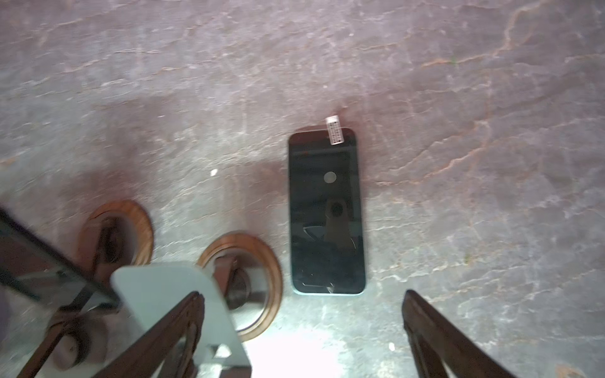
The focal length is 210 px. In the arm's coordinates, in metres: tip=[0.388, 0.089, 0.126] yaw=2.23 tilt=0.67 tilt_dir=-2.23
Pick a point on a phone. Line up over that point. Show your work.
Phone: pixel (326, 231)
Where the gripper would land: (318, 262)
Error right in the picture ~ 0.008 m
Error up in the picture ~ 0.027 m
Picture right, in the arm's axes = (cos(yaw), sin(yaw)) = (cos(2.23), sin(2.23)) = (-0.612, 0.790)
Picture up, in the arm's axes = (-sin(yaw), cos(yaw)) = (-0.790, -0.612)
Move = error right * picture right + error up * picture up = 0.008 * (-0.612, 0.790) + 0.027 * (-0.790, -0.612) = (-0.026, -0.010) m
Target = tip + move = (0.388, 0.089) + (-0.026, -0.010) = (0.362, 0.079) m
Length of the move = sqrt((-0.026)**2 + (-0.010)**2) = 0.028 m
Lined up before moving (within 0.02 m)? 0.028 >= 0.02, so no
